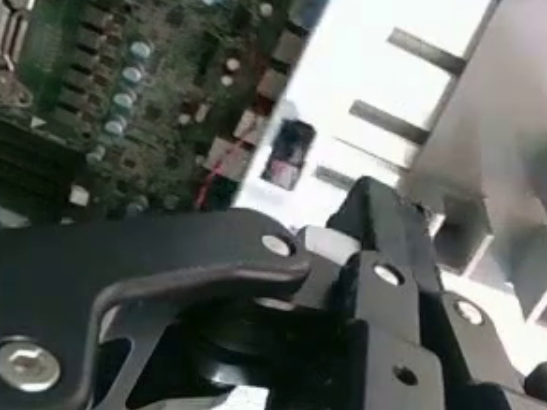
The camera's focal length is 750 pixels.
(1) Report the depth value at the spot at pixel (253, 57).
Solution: 34.1 cm.
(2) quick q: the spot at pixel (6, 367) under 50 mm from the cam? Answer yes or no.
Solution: No.
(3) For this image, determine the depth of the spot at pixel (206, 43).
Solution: 34.2 cm.
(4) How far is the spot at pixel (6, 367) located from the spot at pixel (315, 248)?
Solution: 6.9 cm.
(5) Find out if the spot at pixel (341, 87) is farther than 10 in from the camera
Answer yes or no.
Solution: No.
